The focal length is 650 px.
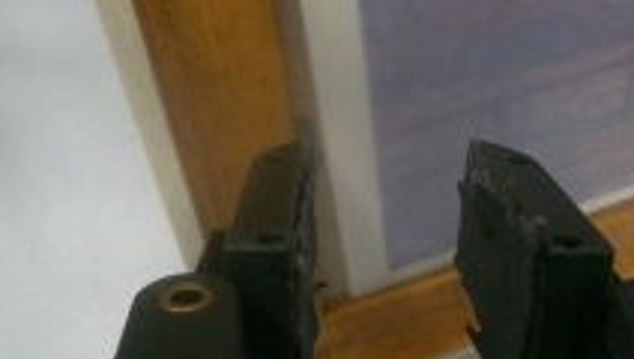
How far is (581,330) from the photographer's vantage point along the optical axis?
0.075 m

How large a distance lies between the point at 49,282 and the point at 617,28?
6.60 inches

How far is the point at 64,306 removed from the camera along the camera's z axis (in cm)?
19.3

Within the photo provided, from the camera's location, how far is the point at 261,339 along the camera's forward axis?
0.248 feet

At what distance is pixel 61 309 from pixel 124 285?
0.019 metres

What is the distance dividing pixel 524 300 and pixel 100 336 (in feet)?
0.478

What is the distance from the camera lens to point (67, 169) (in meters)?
0.215

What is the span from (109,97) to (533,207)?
0.597ft

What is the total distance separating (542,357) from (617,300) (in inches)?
0.48

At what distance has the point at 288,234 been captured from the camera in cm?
7.6

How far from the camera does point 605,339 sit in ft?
0.235

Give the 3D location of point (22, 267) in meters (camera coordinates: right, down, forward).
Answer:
(-0.089, 0.027, 0.199)

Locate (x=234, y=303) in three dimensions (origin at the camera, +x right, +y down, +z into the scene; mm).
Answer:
(-9, 13, 69)

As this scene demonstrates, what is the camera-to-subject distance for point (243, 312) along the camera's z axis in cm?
7.6

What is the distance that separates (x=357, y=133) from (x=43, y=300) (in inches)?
4.95

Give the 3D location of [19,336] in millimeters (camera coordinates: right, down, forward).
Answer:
(-86, 45, 188)

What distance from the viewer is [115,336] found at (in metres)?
0.190

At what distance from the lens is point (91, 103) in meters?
0.228
